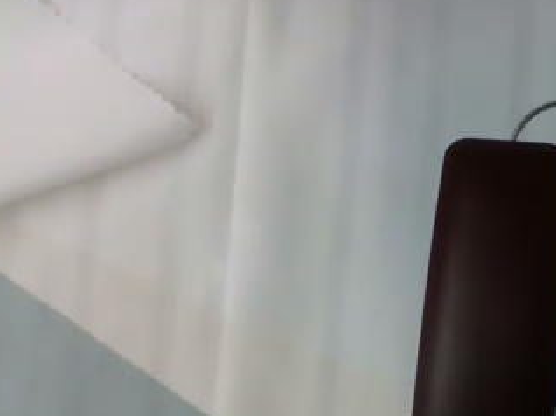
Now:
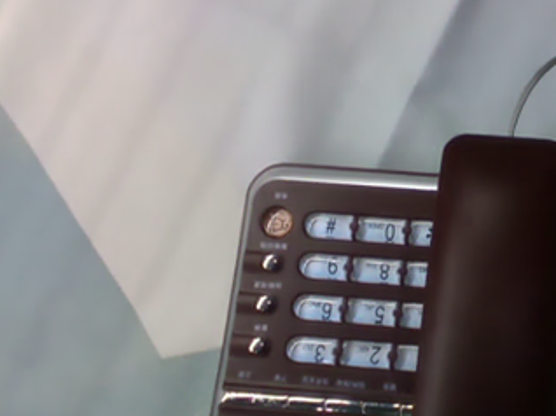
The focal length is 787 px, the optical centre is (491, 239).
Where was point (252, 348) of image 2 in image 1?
out of view
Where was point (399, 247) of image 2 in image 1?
out of view
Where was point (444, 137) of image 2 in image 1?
out of view
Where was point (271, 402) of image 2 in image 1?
out of view
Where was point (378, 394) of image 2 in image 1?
out of view
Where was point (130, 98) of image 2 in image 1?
[380, 397]
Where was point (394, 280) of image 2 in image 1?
out of view
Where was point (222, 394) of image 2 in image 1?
out of view
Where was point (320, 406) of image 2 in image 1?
out of view
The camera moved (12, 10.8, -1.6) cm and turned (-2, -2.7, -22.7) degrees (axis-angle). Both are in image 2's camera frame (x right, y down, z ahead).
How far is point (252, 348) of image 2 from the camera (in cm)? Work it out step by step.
In image 1: out of view, so can't triangulate
Depth by eye ~ 33.6 cm
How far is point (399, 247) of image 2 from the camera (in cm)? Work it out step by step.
In image 1: out of view, so can't triangulate
Depth by eye ~ 34.5 cm
